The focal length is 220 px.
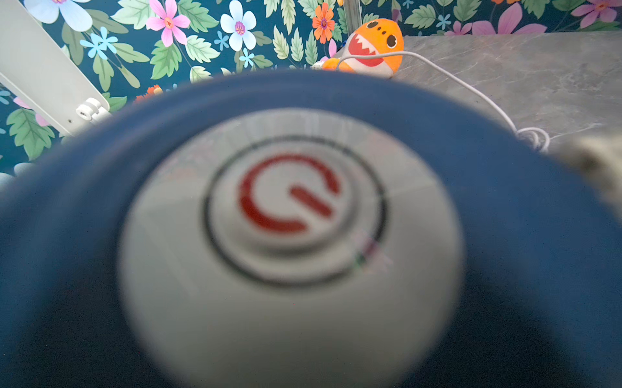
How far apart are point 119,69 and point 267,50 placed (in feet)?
1.001

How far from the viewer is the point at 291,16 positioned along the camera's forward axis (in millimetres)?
539

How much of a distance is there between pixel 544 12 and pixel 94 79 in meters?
0.827

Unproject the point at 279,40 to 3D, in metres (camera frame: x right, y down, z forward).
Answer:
(-0.052, -0.363, 0.543)

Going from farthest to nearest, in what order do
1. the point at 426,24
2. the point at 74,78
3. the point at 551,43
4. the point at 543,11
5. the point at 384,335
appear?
the point at 426,24
the point at 543,11
the point at 551,43
the point at 74,78
the point at 384,335

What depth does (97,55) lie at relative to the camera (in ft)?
1.179

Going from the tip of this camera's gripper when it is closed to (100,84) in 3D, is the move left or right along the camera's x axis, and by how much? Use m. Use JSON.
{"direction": "left", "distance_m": 0.342}

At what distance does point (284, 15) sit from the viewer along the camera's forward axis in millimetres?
528

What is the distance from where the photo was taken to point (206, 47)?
1.478ft

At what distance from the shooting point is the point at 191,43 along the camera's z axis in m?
0.433

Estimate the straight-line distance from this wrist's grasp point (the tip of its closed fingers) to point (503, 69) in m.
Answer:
0.527

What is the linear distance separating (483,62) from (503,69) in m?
0.041

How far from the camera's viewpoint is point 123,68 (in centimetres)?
38.4

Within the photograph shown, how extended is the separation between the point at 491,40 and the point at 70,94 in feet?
2.341

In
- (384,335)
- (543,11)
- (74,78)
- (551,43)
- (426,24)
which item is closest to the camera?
(384,335)

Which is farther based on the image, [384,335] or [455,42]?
[455,42]

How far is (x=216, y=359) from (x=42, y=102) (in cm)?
36.0

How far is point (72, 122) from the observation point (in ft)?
0.870

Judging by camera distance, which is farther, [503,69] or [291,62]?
[291,62]

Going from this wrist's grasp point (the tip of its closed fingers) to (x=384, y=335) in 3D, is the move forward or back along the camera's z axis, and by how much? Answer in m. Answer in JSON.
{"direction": "back", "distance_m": 0.034}

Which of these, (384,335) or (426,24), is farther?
(426,24)

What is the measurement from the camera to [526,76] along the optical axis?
0.355 meters

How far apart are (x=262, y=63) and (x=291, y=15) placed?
13.7 centimetres

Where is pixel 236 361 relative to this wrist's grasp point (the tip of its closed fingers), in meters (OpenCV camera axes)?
(-0.017, -0.009, -0.037)

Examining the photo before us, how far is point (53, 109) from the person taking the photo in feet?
0.840

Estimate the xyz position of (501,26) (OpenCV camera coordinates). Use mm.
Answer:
(430, -338, 462)

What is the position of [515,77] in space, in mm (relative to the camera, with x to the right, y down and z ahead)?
(359, -184, 361)
